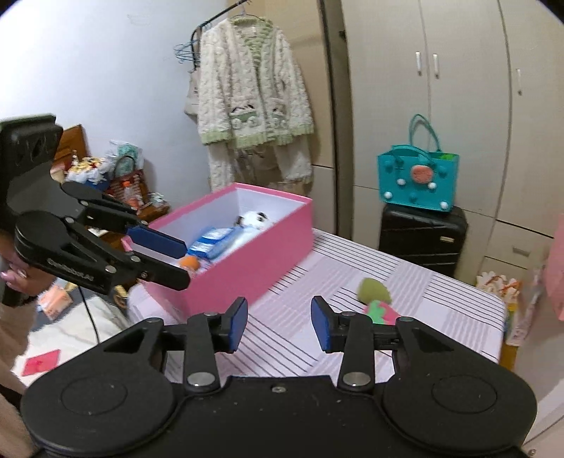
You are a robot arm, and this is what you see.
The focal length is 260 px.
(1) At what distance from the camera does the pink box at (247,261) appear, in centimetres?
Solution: 36.9 centimeters
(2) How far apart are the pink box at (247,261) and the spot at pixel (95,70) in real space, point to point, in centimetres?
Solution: 150.7 centimeters
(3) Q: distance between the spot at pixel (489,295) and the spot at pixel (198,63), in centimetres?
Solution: 174.3 centimeters
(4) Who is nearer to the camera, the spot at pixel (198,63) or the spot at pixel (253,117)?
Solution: The spot at pixel (253,117)
